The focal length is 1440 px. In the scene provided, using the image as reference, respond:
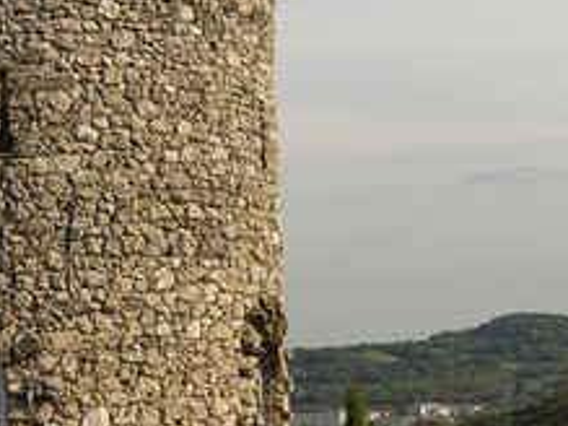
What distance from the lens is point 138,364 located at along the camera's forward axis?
50.8ft

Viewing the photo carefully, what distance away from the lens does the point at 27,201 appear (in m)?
15.2

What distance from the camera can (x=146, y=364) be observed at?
15.5 meters

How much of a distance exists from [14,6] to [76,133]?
149 cm

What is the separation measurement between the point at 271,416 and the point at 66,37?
542cm

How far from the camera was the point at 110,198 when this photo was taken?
15.5 metres

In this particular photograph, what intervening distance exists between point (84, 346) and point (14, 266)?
1.12 m

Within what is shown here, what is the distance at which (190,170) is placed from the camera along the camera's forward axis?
16151 mm

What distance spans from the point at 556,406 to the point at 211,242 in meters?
33.4

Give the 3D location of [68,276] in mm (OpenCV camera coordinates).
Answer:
(-2284, 674, 15265)

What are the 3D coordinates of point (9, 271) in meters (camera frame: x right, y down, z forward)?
(-2.89, 0.61, 15.11)

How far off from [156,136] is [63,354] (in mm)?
2635

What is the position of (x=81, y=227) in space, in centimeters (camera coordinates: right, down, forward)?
(-216, 15, 1537)

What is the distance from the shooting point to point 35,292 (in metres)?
15.1

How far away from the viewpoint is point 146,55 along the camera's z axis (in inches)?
629

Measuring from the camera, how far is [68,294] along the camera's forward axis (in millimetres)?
15240

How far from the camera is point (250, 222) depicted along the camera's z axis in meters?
16.8

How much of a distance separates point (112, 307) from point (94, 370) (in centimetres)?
70
